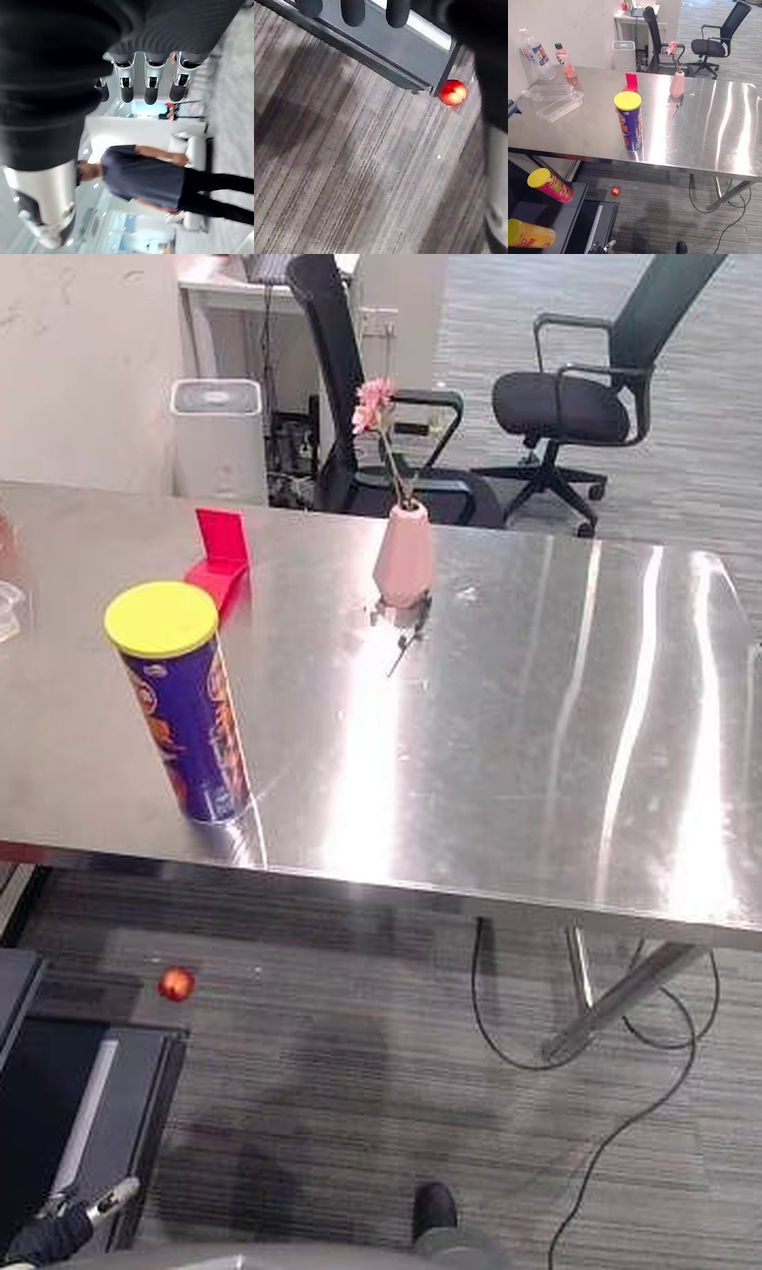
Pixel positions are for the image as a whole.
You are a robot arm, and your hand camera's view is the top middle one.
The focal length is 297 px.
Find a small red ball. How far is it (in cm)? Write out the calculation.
Pixel: (453, 93)
Endpoints: (447, 106), (460, 79)
Span in the image = √((460 - 447)² + (106 - 79)²) = 30 px
Actual span ≈ 6.3 cm
Distance = focal length × actual span / span in the image = 297 × 6.3 / 30 = 62.4 cm
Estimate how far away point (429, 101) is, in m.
0.658
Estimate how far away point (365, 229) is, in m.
0.625
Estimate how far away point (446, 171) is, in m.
0.678
